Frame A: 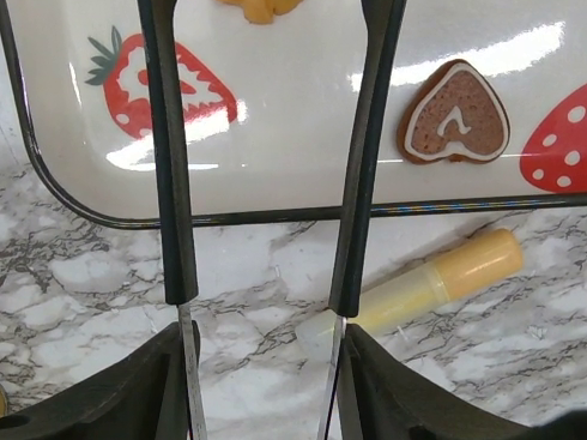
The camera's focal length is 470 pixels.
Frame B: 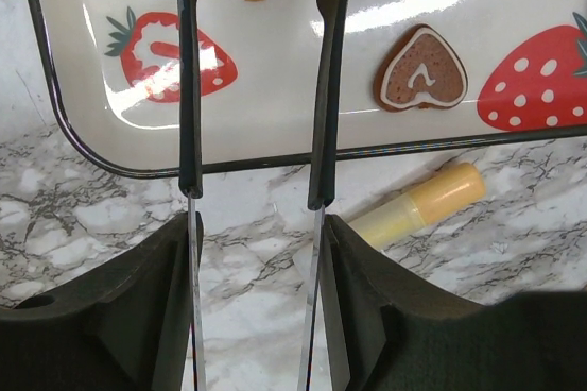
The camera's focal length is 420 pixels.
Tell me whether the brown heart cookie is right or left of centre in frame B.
right
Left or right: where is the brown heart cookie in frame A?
right
